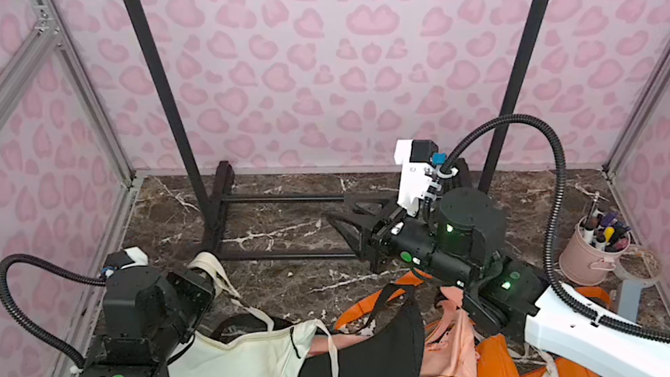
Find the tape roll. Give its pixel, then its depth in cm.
(641, 264), 105.9 cm
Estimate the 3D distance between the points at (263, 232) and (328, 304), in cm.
23.0
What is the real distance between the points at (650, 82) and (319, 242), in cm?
77.5
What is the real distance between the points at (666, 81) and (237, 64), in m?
0.882
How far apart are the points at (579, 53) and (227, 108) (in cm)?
75.2
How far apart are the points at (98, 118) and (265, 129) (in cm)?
36.0
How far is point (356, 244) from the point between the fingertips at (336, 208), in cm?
6.2
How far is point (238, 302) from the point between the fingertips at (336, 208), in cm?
21.6
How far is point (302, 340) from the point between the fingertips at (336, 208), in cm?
25.2
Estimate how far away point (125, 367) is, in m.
0.542
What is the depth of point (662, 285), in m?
1.069
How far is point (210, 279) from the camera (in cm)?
73.9
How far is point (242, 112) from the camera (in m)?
1.149
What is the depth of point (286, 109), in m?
1.139
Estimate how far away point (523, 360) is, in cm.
92.1
